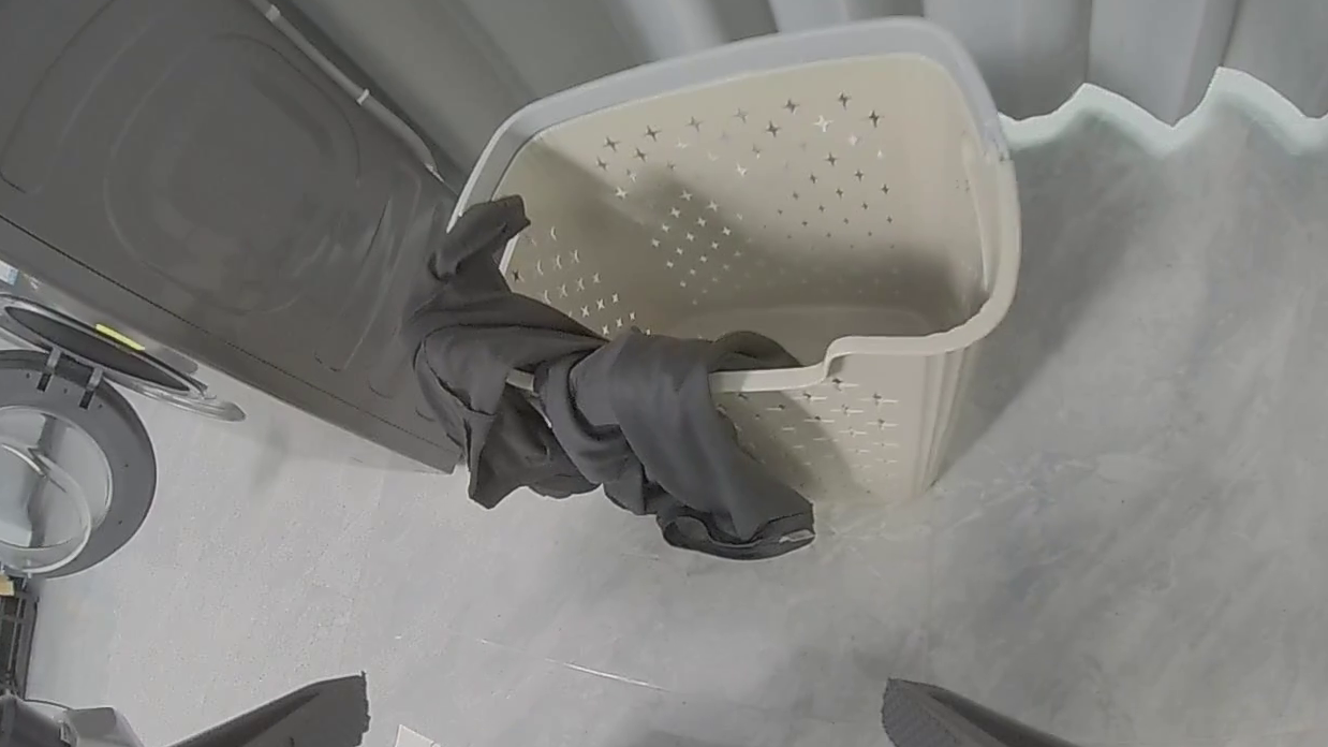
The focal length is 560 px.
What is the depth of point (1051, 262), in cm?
52.5
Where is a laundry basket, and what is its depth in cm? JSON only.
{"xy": [815, 192], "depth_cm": 46.9}
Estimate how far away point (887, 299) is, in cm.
58.4
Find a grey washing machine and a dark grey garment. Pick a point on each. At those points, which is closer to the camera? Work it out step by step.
Grey washing machine: pixel (129, 203), depth ≈ 40.6 cm
Dark grey garment: pixel (622, 415), depth ≈ 32.7 cm
Comparison: 32.7 < 40.6
Answer: dark grey garment
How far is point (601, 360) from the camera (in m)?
0.336
